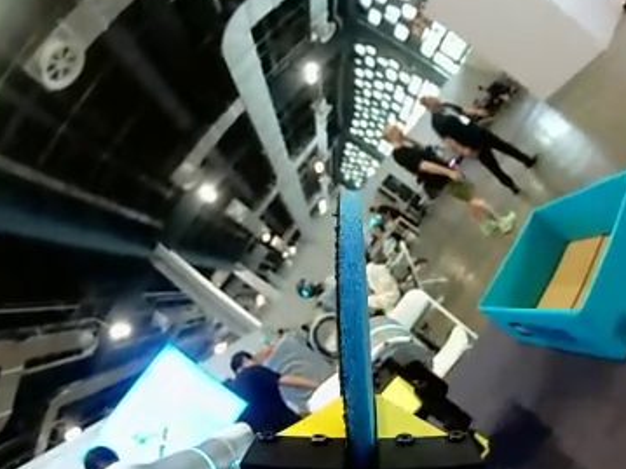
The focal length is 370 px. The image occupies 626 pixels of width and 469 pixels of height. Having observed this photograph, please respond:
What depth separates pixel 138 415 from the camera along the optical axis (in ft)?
6.114

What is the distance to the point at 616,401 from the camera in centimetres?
35.6

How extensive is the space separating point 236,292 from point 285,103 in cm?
399.2

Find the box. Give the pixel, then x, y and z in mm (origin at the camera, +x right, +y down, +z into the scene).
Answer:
[578,271], at (592, 74, 668)

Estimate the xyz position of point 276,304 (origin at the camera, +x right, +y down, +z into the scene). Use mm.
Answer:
(-718, 1327, 6967)

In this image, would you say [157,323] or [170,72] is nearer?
[170,72]

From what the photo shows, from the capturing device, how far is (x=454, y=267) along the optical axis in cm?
431.1

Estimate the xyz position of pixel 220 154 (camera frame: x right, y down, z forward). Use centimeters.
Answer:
(-181.8, -156.3, 690.5)

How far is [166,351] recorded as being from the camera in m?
2.108

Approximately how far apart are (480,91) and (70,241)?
299.20 inches

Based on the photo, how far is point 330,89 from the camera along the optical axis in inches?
307.51

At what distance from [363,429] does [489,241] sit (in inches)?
163.40

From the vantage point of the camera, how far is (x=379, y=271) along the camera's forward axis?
2804 millimetres

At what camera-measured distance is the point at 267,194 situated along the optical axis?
7883mm

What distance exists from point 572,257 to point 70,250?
5.816 meters

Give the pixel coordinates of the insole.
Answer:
[347, 286]

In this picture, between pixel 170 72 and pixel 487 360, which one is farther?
pixel 170 72

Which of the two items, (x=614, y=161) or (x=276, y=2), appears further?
(x=276, y=2)

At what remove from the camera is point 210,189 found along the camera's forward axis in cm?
718.0
